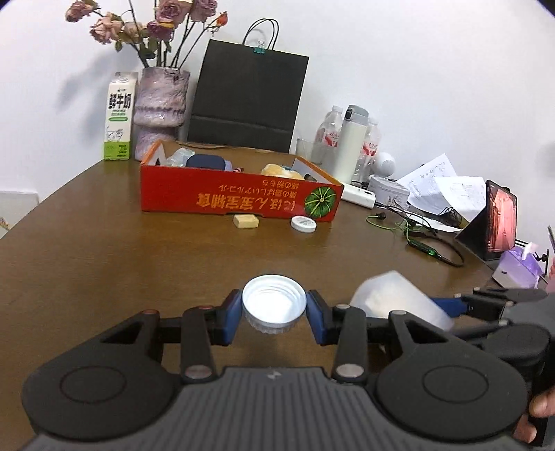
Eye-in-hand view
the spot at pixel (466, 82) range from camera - 70 centimeters
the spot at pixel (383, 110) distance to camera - 73 centimeters
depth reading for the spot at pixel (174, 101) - 53 centimeters
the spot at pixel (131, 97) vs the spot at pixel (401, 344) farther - the spot at pixel (131, 97)
